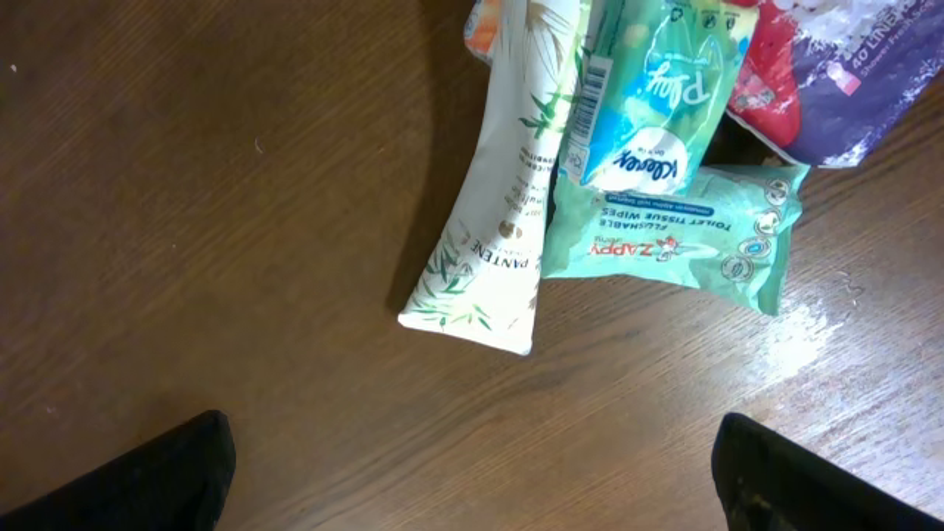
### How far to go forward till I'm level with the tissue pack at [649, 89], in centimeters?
12.1 cm along the approach axis.

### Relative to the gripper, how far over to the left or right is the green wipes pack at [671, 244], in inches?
I'd say 4.0 in to the right.

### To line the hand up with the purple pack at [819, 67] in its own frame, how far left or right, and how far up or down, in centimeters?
Move 14.1 cm to the right and 6.4 cm up.

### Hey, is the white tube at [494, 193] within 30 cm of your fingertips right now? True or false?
True.

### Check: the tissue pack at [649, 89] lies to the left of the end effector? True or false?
False.

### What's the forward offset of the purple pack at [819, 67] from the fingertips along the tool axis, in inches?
5.4 in in the pointing direction.

